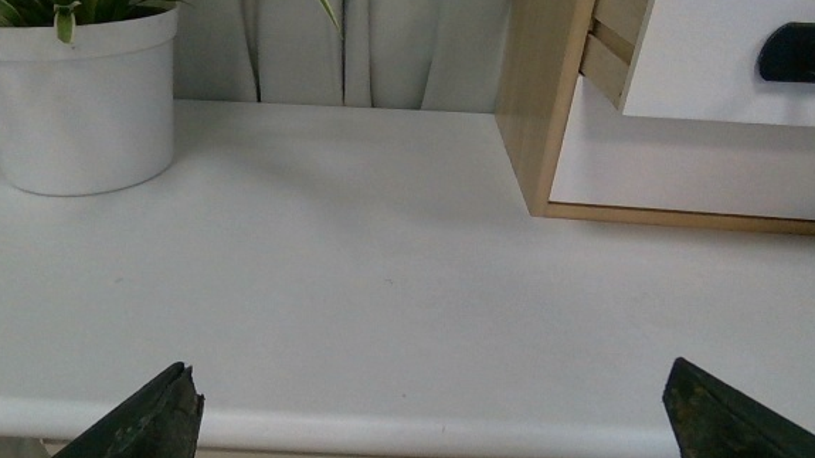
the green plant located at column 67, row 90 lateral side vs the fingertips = Left
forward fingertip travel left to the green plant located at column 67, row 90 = 348 mm
